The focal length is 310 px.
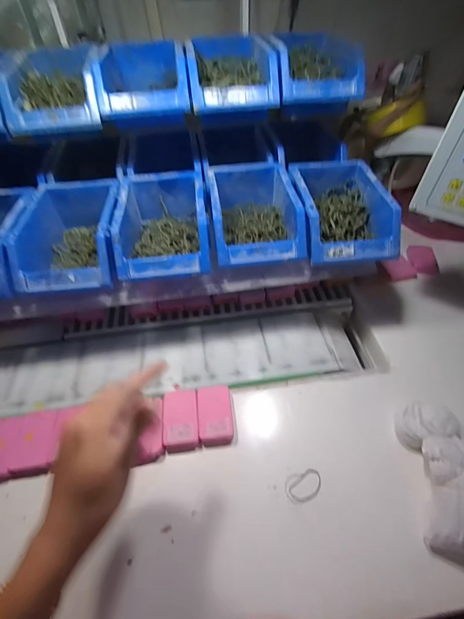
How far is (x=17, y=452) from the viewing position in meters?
0.385

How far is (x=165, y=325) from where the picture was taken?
0.529 meters

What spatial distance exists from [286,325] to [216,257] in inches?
6.79

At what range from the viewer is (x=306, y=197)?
1.438 feet

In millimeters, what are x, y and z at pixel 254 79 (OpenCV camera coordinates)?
(34, -344, 469)

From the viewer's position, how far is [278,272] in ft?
1.493

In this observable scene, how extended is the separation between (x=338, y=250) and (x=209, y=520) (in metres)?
0.365

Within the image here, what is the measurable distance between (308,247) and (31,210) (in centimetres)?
38.9

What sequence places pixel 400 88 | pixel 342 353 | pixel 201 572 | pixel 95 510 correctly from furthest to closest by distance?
pixel 400 88
pixel 342 353
pixel 201 572
pixel 95 510

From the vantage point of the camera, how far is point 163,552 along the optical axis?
0.332 metres

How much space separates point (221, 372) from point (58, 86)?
0.476 metres

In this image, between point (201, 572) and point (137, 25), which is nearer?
point (201, 572)

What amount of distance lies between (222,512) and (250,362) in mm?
194

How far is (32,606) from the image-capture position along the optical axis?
8.07 inches

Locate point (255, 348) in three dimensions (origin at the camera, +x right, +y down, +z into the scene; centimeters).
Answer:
(3.7, 6.1, 48.6)

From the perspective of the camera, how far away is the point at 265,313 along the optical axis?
0.537 metres

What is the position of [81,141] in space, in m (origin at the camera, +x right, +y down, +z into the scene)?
(-0.281, -0.314, 0.586)

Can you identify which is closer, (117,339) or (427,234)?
(117,339)

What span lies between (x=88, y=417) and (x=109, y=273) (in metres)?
0.213

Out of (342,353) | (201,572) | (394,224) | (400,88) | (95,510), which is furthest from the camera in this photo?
(400,88)

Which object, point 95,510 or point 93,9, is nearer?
point 95,510

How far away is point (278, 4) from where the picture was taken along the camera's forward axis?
688 millimetres

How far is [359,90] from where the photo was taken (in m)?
0.452
